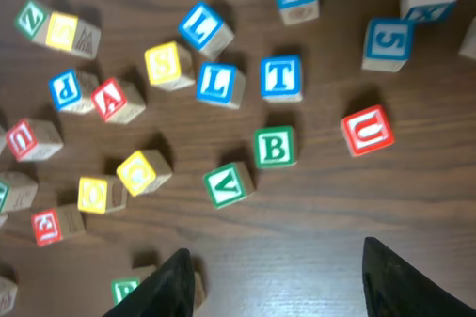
Q: Does the green block @ (275, 138) measure less than 0.073 m from side to side? Answer in JSON.
A: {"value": true}
